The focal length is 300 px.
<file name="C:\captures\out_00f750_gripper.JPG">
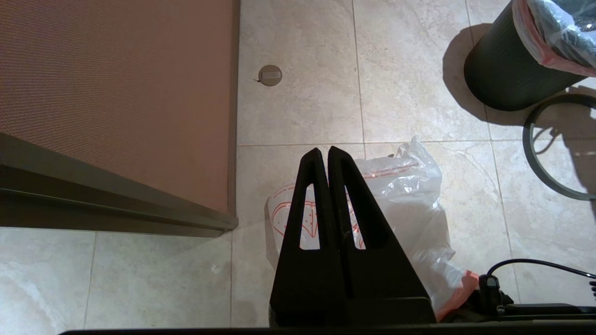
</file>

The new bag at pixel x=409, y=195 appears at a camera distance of 57.8 centimetres.
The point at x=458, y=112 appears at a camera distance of 72.4 centimetres.
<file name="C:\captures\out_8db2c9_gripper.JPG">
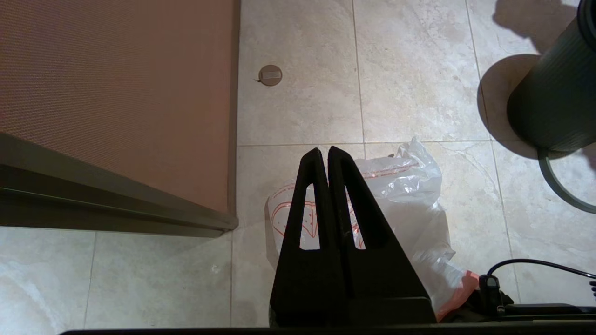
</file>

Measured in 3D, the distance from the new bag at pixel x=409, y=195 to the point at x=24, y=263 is 78.7 centimetres.
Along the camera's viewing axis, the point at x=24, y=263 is 62.0 centimetres out.
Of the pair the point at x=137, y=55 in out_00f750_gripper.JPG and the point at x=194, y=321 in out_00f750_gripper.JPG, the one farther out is the point at x=194, y=321 in out_00f750_gripper.JPG.
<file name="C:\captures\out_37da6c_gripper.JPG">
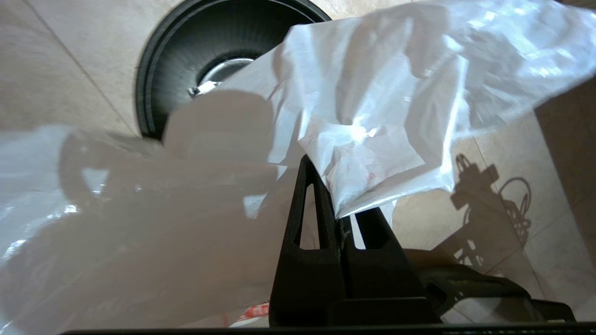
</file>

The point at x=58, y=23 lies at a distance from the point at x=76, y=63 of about 6.5 centimetres.
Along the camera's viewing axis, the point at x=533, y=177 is 77.6 centimetres out.
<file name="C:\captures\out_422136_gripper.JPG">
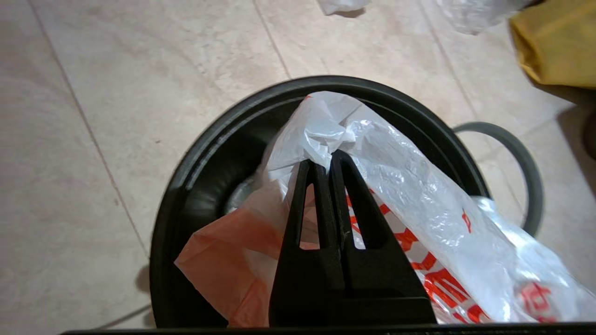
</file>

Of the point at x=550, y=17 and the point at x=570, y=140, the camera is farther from the point at x=570, y=140.
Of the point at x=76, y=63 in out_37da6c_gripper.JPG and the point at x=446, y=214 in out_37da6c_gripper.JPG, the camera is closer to the point at x=76, y=63 in out_37da6c_gripper.JPG.
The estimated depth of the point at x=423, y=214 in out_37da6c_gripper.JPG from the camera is 71.5 centimetres.
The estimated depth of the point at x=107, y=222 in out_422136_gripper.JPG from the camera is 41.0 centimetres.
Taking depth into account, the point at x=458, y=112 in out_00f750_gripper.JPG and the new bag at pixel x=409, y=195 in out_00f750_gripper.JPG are 29.6 centimetres apart.
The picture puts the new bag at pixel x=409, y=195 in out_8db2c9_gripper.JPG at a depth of 57.7 centimetres.
